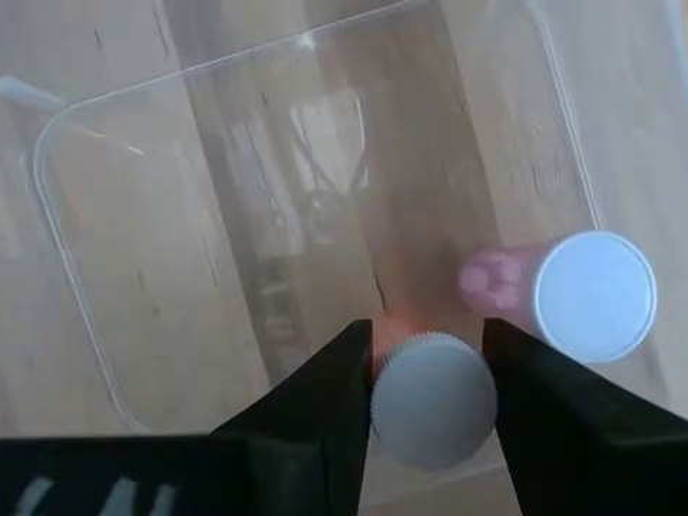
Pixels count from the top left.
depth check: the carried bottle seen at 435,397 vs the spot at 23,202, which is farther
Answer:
the spot at 23,202
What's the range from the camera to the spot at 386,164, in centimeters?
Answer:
13.9 cm
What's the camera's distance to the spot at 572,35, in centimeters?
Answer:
13.1 cm
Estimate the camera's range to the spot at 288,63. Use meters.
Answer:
0.139 m
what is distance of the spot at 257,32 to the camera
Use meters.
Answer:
0.139 m
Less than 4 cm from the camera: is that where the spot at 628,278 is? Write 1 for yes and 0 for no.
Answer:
0
